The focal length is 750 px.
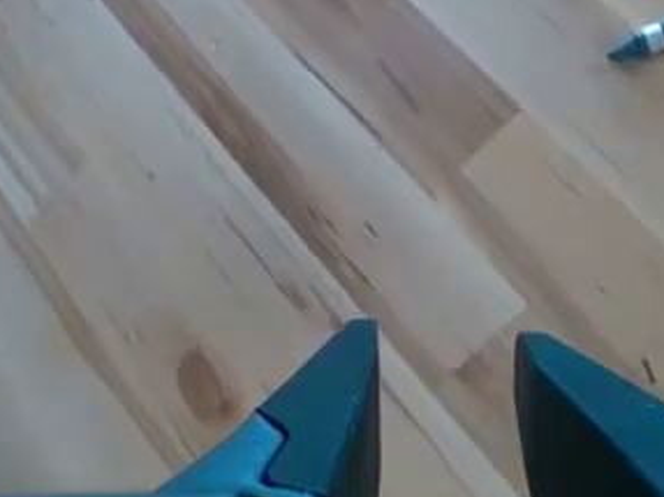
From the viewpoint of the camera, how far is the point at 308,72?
0.928 ft

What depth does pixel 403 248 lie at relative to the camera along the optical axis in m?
0.260

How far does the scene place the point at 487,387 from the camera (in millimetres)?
243

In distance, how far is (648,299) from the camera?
0.227 meters

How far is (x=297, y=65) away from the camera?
0.935 feet

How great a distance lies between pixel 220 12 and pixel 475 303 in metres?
0.155

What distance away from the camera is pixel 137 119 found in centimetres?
31.0

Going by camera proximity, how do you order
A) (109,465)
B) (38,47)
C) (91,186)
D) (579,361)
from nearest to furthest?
(579,361), (109,465), (91,186), (38,47)

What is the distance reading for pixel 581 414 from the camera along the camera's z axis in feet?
0.255

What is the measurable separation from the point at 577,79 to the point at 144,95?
0.172m

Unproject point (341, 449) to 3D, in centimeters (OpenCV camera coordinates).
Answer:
(0.1, 1.8, 6.9)

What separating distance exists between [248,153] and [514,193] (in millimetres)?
103

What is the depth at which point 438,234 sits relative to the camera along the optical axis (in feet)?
0.839

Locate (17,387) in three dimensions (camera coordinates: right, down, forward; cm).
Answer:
(-12.7, 5.6, 31.7)

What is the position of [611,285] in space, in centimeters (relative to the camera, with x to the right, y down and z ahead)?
(8.9, 1.2, 23.2)

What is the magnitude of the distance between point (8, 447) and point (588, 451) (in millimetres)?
291

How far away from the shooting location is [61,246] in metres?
0.317

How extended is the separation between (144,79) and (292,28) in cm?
6.8

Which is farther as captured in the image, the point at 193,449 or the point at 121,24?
the point at 121,24

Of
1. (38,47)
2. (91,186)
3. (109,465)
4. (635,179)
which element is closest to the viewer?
(635,179)

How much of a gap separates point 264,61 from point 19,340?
0.153 metres

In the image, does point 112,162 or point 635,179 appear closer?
point 635,179

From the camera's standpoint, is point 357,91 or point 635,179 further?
point 357,91
